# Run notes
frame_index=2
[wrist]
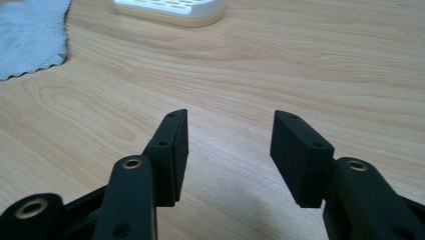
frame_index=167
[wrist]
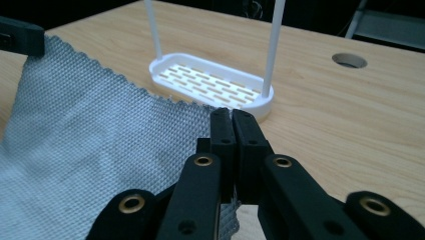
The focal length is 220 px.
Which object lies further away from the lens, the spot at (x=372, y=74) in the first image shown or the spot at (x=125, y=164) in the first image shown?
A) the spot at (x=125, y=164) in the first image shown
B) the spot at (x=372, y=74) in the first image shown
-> B
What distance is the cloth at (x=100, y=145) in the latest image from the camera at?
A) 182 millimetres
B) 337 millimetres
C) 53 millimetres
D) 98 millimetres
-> A
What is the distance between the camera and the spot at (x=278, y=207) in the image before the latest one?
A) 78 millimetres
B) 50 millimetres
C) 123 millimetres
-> C
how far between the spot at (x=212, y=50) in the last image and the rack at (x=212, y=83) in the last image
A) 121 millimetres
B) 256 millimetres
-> A
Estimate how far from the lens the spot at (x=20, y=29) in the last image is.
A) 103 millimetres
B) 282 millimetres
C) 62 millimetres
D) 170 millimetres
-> D
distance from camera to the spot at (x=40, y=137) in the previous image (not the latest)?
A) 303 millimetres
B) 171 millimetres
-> B
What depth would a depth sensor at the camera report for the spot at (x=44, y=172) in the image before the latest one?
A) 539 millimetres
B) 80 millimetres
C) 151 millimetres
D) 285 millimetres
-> C
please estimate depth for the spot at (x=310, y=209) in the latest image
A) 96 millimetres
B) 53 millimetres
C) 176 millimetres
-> B
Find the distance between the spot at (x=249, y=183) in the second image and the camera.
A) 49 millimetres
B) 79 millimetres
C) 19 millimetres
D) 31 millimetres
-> B
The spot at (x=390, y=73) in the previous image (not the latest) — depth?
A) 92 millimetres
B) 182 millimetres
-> B
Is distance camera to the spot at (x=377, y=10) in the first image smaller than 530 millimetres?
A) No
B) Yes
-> B
